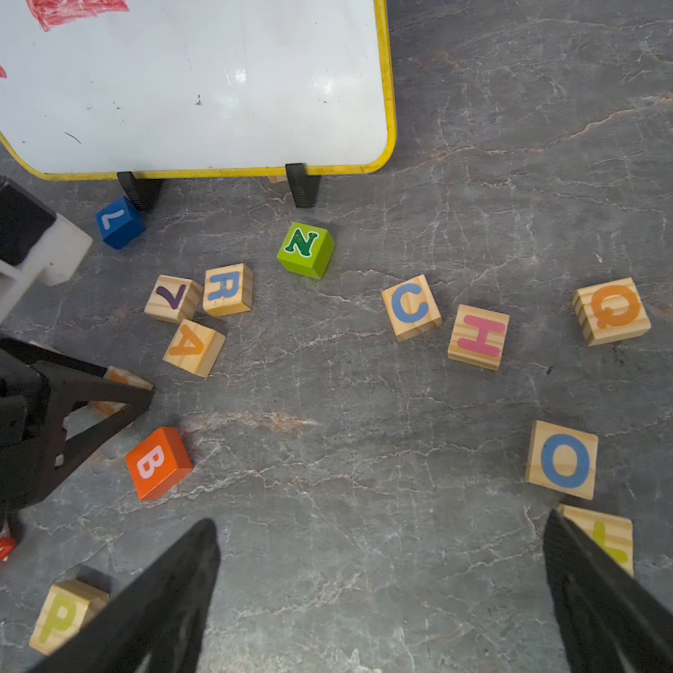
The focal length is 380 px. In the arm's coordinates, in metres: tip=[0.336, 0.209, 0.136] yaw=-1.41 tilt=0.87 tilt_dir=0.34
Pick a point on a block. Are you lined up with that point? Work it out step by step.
Block: pixel (610, 309)
Spot straight below the gripper: (427, 518)
Offset right in the picture ≈ 0.108 m
Offset up in the picture ≈ 0.101 m
Picture right, in the arm's axes = (cos(yaw), sin(yaw)) = (cos(-1.41), sin(-1.41)) = (0.160, -0.987)
Picture up, in the arm's axes = (-sin(yaw), cos(yaw)) = (0.987, 0.160)
Move = offset right × picture right + offset up × picture up = 0.108 × (0.160, -0.987) + 0.101 × (0.987, 0.160) = (0.117, -0.090) m
Target = tip + move = (0.336, 0.209) + (0.117, -0.090) = (0.453, 0.119) m
Length of the move = √(0.117² + (-0.090)²) = 0.148 m
Lined up (within 0.02 m)? 0.148 ≥ 0.02, so no
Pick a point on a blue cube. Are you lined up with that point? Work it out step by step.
Blue cube: pixel (120, 225)
Spot straight below the gripper: (427, 518)
Offset right in the picture ≈ -0.234 m
Offset up in the picture ≈ 0.197 m
Picture right, in the arm's axes = (cos(yaw), sin(yaw)) = (cos(-1.41), sin(-1.41)) = (0.160, -0.987)
Picture up, in the arm's axes = (-sin(yaw), cos(yaw)) = (0.987, 0.160)
Move = offset right × picture right + offset up × picture up = -0.234 × (0.160, -0.987) + 0.197 × (0.987, 0.160) = (0.157, 0.262) m
Target = tip + move = (0.336, 0.209) + (0.157, 0.262) = (0.493, 0.471) m
Length of the move = √(0.157² + 0.262²) = 0.305 m
Lined up (within 0.02 m)? 0.305 ≥ 0.02, so no
